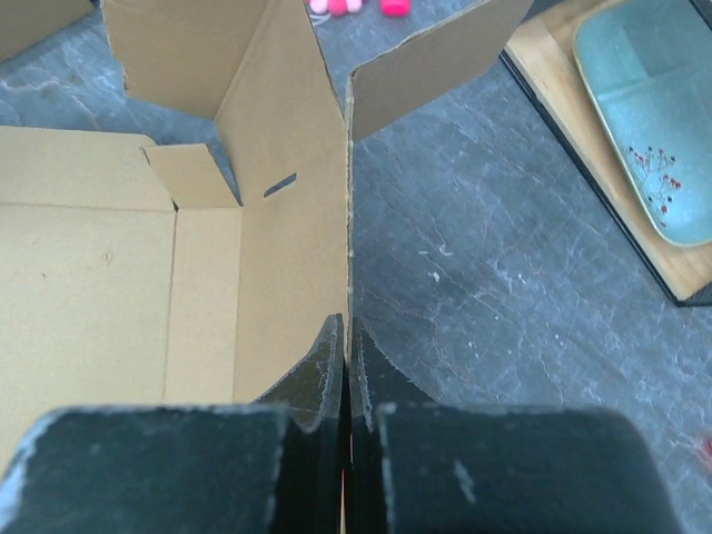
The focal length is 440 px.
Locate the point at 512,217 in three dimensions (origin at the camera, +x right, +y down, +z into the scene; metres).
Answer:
(0.141, -0.045, 0.385)

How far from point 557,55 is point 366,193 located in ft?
0.716

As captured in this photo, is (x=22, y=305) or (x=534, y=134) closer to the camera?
(x=22, y=305)

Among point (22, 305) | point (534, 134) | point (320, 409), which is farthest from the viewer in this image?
point (534, 134)

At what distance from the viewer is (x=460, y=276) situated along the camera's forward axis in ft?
1.230

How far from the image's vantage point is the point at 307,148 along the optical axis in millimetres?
190

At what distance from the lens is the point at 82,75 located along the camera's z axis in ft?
1.230

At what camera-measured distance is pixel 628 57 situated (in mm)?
381

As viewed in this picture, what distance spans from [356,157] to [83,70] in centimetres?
25.0

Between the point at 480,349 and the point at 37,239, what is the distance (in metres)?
0.354

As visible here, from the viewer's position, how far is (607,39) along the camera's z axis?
38.0 centimetres

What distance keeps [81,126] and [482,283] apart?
1.212ft

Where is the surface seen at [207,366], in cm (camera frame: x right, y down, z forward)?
(-10.7, 7.2, 31.8)

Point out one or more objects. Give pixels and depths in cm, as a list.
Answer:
- box floor (89,300): 31.5 cm

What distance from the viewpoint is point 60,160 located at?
320 mm

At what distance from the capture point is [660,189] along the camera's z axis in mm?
371

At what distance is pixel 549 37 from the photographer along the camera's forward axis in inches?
15.58
